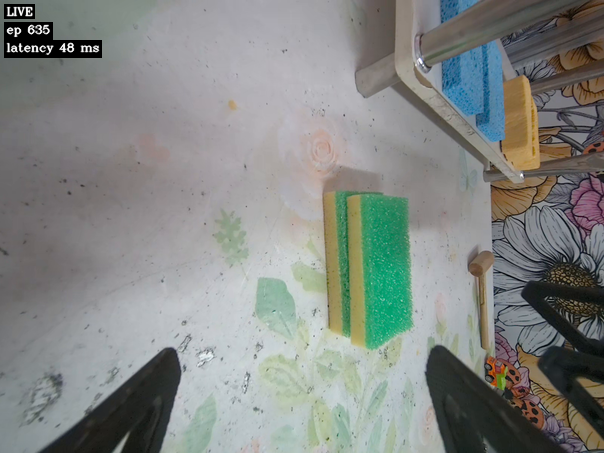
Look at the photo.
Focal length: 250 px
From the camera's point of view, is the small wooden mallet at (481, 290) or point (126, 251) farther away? The small wooden mallet at (481, 290), by depth.
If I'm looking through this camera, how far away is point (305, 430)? About 20.9 cm from the camera.
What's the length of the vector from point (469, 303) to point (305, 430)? It comes to 40.7 cm.
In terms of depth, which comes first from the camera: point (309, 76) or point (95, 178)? That would be point (95, 178).
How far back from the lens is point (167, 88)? 14.5 cm, roughly.
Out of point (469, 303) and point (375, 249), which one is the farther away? Point (469, 303), it's more distant.
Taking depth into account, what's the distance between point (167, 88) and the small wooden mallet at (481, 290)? Somewhere around 58.3 cm.
